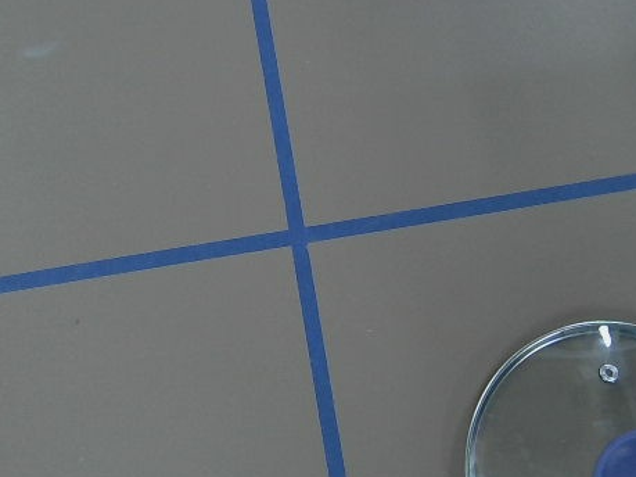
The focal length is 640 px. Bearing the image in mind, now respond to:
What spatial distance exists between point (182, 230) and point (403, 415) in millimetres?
177

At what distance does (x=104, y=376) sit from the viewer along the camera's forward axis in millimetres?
390

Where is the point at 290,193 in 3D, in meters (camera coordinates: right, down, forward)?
(-0.017, -0.028, 0.404)

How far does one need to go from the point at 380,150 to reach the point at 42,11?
23.5 centimetres

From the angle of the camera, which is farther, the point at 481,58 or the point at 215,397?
the point at 481,58

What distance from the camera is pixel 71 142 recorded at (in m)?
0.404

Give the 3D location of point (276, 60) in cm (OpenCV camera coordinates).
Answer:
(-2.7, -11.5, 41.3)

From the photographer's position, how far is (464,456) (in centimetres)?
39.0

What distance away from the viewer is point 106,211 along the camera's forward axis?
400mm

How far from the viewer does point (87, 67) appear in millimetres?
409

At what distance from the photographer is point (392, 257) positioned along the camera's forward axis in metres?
0.402

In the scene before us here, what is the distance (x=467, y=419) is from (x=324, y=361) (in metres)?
0.094

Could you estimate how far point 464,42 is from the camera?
0.418 metres

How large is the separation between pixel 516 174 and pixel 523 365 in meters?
0.120

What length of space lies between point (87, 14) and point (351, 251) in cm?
22.8

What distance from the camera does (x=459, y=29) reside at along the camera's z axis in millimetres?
418

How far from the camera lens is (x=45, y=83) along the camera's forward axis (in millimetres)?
408

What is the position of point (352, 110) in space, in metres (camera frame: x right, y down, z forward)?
(0.022, -0.082, 0.411)

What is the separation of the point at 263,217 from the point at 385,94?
111 mm
